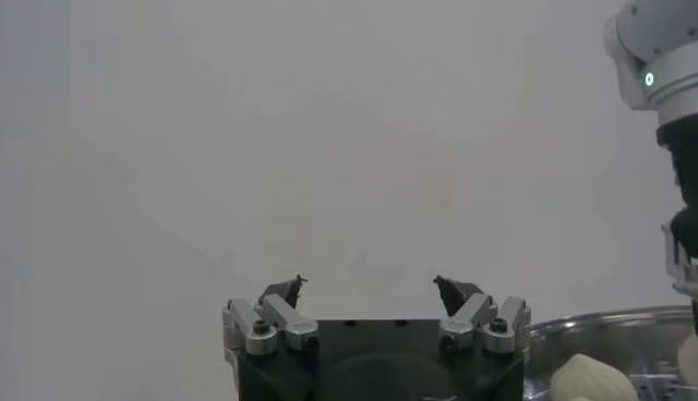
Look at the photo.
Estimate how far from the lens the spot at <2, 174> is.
Looks like 558 mm.

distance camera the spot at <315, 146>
Its depth is about 610 mm.

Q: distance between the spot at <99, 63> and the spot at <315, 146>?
369 mm or so.

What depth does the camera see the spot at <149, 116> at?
Estimated at 592 mm.

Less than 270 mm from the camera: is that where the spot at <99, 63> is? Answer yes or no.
No

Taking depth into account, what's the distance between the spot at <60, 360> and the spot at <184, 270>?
240 mm or so.

